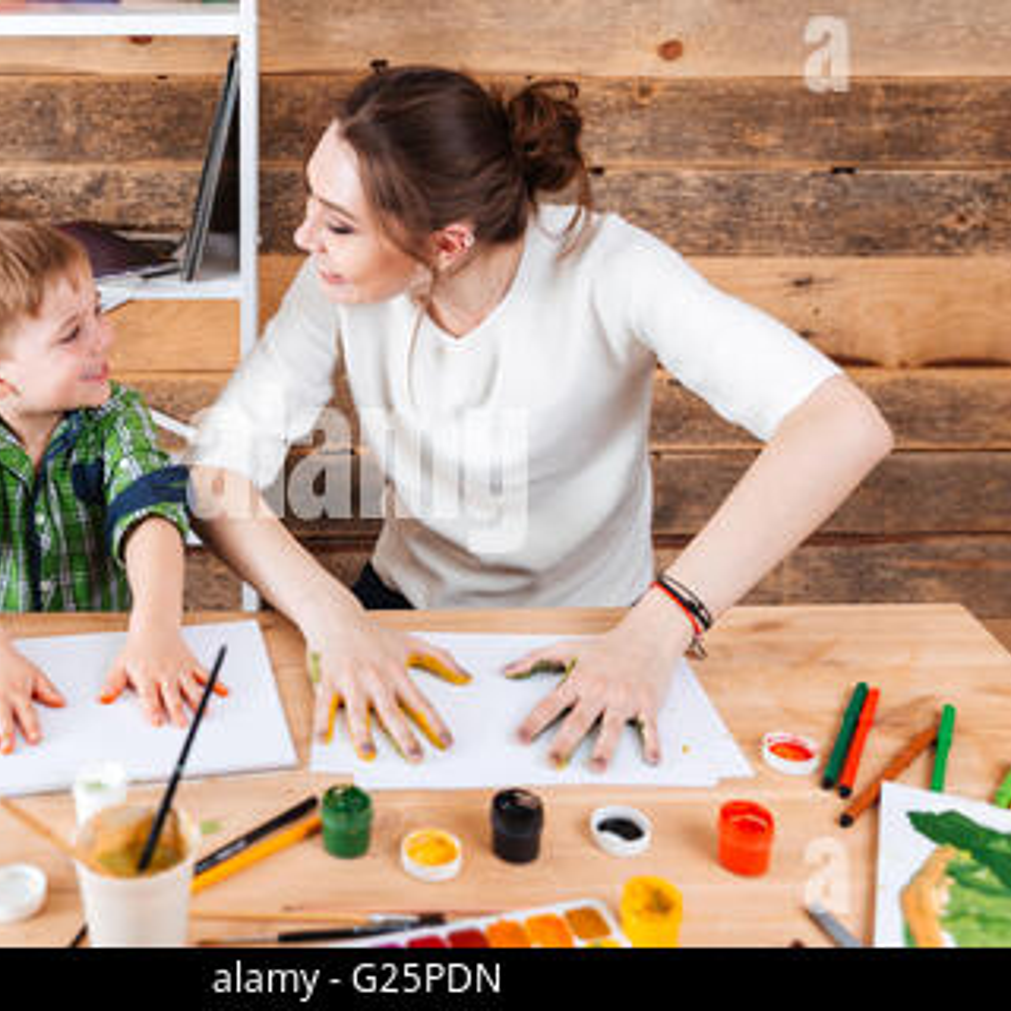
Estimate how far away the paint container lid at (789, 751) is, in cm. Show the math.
Edge pixels: (761, 753), (818, 753)
Actual size across the line of sight ≈ 4.2 cm
Size in pixels = 818 − 761 = 57 px
Focal length ≈ 1320 px
Depth = focal length × actual size ÷ size in pixels = 1320 × 4.2 ÷ 57 = 97.3 cm
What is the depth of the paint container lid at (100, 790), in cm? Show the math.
Edge pixels: (86, 767), (86, 822)
Actual size across the line of sight ≈ 3.5 cm
Size in pixels = 822 − 767 = 55 px
Depth = focal length × actual size ÷ size in pixels = 1320 × 3.5 ÷ 55 = 84.0 cm
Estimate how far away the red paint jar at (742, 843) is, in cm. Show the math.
Edge pixels: (745, 799), (745, 878)
Actual size across the line of sight ≈ 5.0 cm
Size in pixels = 878 − 799 = 79 px
Depth = focal length × actual size ÷ size in pixels = 1320 × 5.0 ÷ 79 = 83.5 cm
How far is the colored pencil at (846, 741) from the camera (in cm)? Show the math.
Edge pixels: (862, 682), (825, 788)
Actual size across the line of sight ≈ 8.4 cm
Size in pixels = √((862 − 825)² + (788 − 682)²) = 112 px
Depth = focal length × actual size ÷ size in pixels = 1320 × 8.4 ÷ 112 = 99.0 cm
